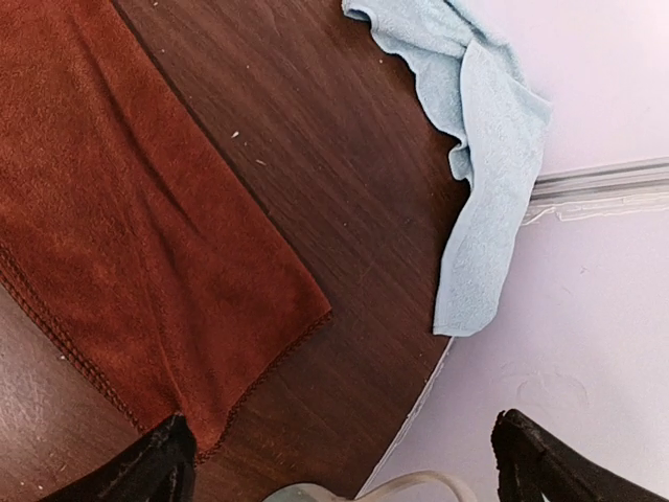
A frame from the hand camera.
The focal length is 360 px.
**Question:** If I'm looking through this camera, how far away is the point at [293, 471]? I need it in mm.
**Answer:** Close to 213 millimeters.

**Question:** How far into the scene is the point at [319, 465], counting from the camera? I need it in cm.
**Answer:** It's about 22.5 centimeters away.

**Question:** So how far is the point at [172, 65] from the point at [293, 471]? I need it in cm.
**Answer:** Straight line: 27.5 centimeters.

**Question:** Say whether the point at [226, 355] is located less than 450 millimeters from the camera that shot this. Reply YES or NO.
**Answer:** YES

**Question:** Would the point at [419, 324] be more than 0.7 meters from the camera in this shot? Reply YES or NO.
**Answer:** NO

